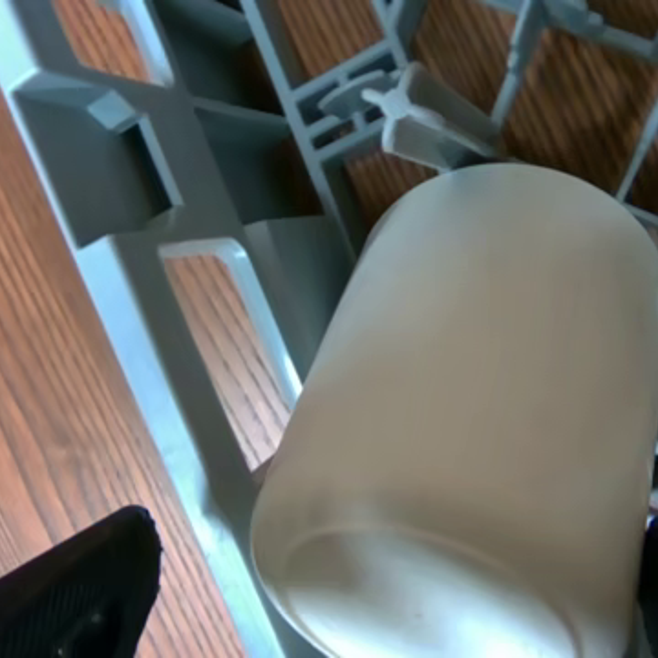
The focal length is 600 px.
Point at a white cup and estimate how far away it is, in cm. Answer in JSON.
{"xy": [448, 520], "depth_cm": 7.6}
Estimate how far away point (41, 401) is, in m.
0.251
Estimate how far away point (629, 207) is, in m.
0.157
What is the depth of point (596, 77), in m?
0.163
